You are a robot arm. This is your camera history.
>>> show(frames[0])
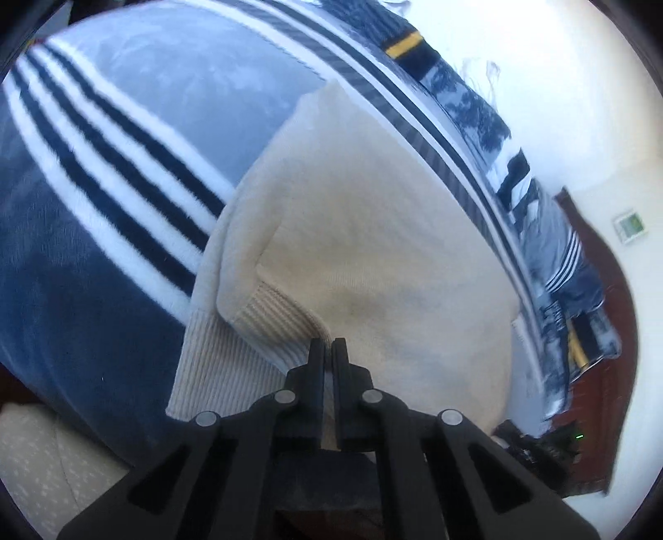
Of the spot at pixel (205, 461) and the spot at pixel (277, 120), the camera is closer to the spot at pixel (205, 461).
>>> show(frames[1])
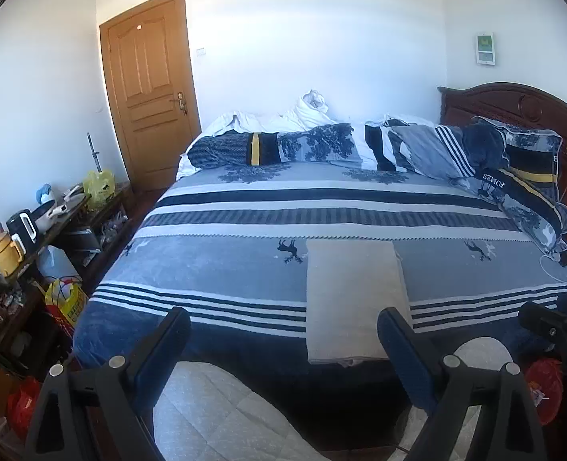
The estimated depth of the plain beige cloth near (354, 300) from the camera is 48.5 cm.
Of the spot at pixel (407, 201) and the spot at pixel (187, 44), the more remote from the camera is the spot at pixel (187, 44).
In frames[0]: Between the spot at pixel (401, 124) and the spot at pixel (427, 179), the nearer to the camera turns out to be the spot at pixel (427, 179).
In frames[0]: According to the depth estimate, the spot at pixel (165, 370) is 10.3 cm from the camera.
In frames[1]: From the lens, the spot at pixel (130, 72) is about 170.7 cm away.
